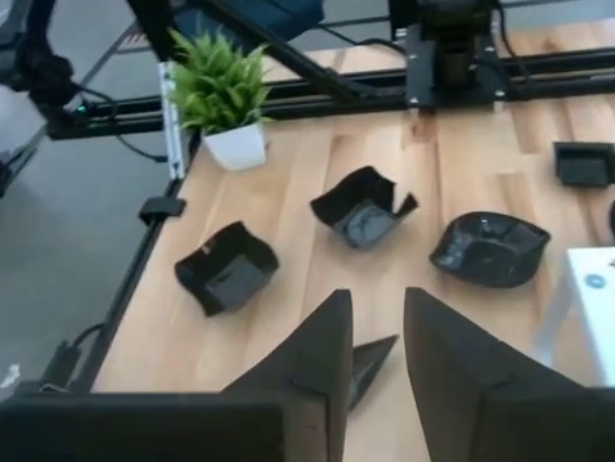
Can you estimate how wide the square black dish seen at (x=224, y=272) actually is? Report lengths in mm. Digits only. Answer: 83
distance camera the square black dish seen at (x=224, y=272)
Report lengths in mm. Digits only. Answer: 409
